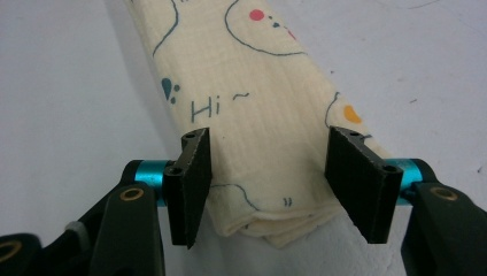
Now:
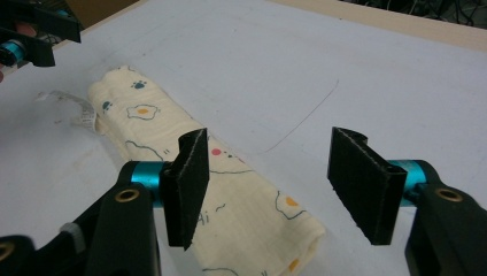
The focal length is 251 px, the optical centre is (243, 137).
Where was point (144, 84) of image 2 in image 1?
out of view
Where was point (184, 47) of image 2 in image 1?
out of view
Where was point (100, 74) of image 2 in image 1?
out of view
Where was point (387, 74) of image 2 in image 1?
out of view
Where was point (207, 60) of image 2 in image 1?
out of view
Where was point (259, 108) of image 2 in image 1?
out of view
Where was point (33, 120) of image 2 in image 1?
out of view
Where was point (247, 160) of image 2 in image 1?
[382, 11]
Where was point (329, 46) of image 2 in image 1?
out of view
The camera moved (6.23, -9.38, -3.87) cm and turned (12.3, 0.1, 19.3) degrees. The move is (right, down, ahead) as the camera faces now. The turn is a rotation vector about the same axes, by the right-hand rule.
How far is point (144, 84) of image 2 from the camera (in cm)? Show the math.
In image 1: out of view, so can't triangulate
Depth by eye ≈ 28.3 cm
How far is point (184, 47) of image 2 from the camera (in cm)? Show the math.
In image 1: out of view, so can't triangulate
Depth by eye ≈ 37.0 cm
